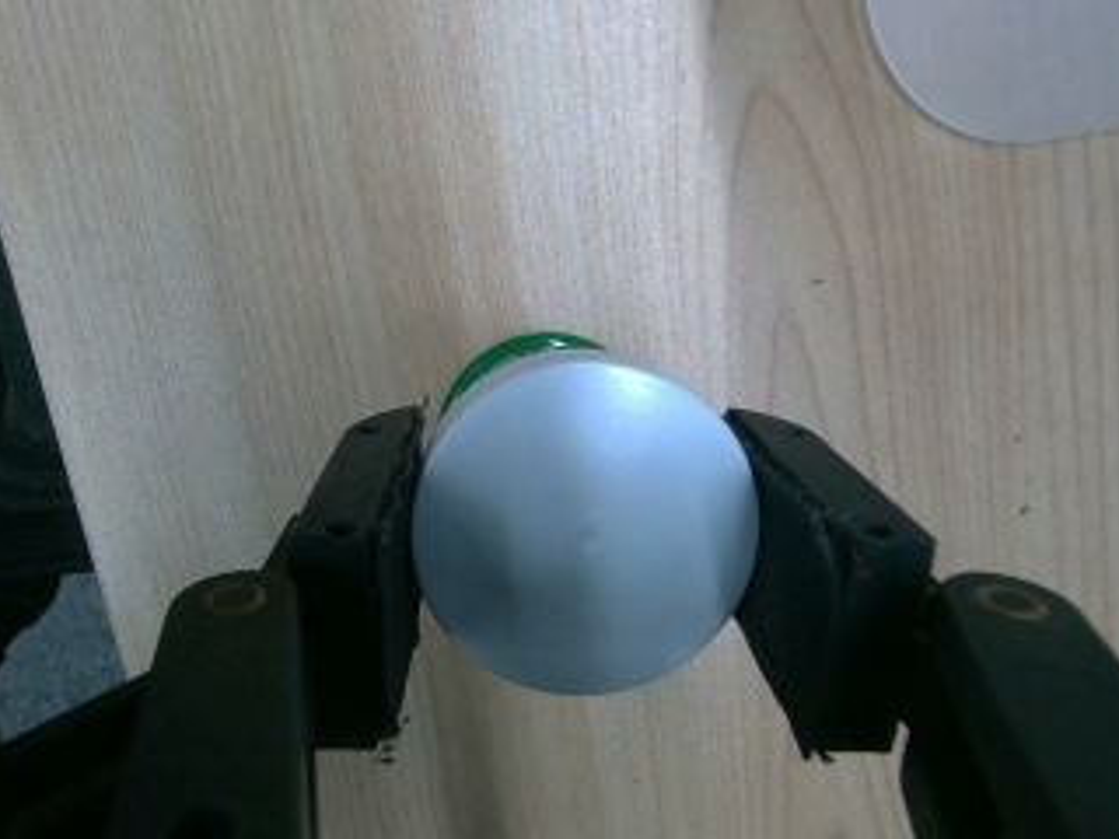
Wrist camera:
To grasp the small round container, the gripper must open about 3.9 cm.
